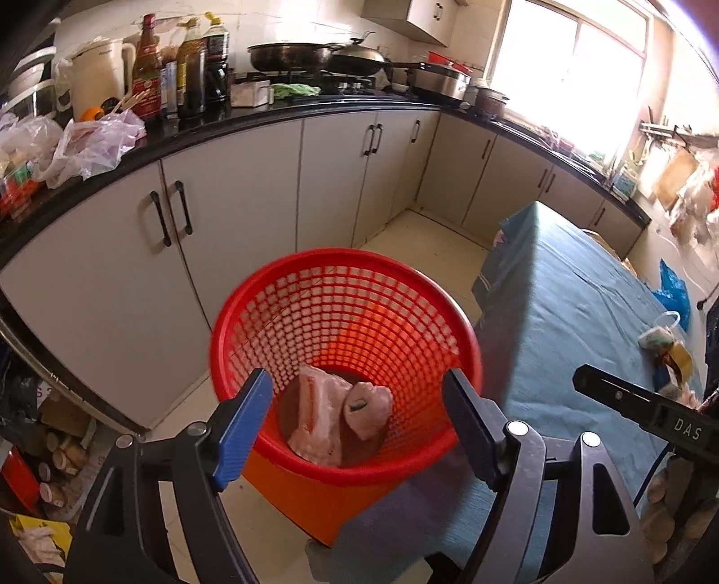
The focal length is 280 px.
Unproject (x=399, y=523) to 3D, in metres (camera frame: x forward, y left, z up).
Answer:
(0.156, -0.032, -0.170)

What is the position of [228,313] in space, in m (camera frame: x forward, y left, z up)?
(0.195, 0.098, -0.011)

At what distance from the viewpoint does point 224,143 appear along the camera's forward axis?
1.497 ft

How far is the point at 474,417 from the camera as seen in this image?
0.254ft

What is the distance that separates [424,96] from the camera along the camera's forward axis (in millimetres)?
1282

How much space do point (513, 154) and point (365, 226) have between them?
3.170 ft

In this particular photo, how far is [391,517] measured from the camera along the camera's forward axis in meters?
0.17

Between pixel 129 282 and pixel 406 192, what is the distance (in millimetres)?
1484

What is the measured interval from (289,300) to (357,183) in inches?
35.44

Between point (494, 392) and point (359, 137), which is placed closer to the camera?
point (494, 392)

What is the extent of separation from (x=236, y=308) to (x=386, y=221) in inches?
56.62

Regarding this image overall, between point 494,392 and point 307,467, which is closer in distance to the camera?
point 307,467

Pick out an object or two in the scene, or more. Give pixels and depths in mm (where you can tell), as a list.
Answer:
- white wad (366, 407)
- blue-covered table (584, 324): 266 mm
- red mesh basket (252, 315)

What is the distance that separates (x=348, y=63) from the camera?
840 millimetres

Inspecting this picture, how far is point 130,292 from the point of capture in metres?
0.43

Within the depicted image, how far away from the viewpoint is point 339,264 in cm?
26.8

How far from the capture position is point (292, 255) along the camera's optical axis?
24.9cm

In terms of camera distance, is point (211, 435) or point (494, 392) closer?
point (211, 435)
